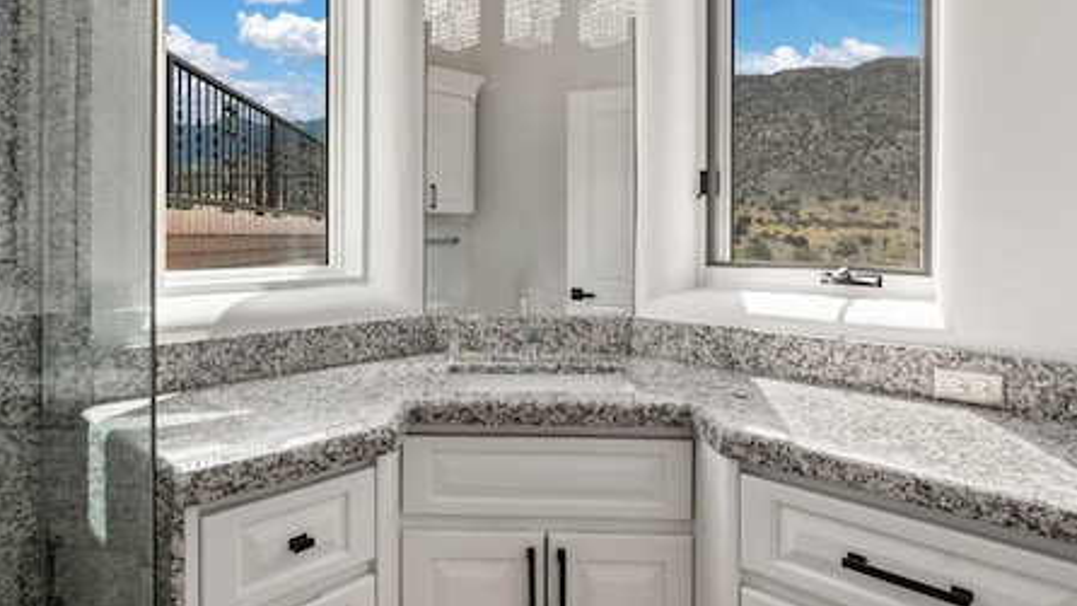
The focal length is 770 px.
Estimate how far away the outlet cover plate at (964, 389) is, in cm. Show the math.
Edge pixels: (932, 383), (1005, 391)
True size ≈ 14.4 cm
Size in the image = √((1005 − 932)² + (391 − 383)²) = 73 px
Depth = focal length × true size / size in the image = 770 × 14.4 / 73 = 151.9 cm
